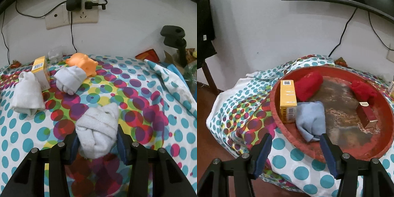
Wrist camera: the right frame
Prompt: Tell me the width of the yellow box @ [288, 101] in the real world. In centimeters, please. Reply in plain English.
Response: The yellow box @ [288, 101] is roughly 3.1 cm across.

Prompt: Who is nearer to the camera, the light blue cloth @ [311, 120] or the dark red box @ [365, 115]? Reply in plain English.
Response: Comparing the light blue cloth @ [311, 120] with the dark red box @ [365, 115], the nearer to the camera is the light blue cloth.

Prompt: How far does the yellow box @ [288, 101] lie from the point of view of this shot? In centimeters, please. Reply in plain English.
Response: In this image, the depth of the yellow box @ [288, 101] is roughly 19.2 cm.

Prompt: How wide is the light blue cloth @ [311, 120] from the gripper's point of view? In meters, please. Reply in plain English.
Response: The estimated width of the light blue cloth @ [311, 120] is 0.055 m.

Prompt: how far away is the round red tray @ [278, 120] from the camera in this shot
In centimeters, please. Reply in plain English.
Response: The round red tray @ [278, 120] is at a depth of 17.8 cm.

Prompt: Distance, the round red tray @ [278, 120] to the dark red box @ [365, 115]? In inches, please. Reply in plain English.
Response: The round red tray @ [278, 120] and the dark red box @ [365, 115] are 7.6 in apart.

